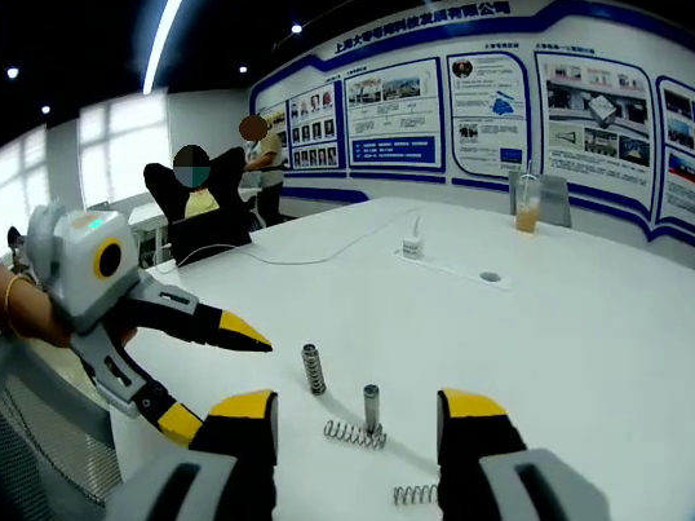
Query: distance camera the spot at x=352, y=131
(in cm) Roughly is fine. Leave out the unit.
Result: 277
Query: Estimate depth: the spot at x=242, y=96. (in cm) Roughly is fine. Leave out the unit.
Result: 408
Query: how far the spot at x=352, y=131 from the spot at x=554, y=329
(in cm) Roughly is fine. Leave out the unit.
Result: 292
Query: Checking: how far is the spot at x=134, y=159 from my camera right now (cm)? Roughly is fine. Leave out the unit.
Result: 316
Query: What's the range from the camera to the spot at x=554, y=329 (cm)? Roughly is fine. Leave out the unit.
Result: 29
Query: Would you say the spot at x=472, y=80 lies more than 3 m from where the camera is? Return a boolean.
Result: false
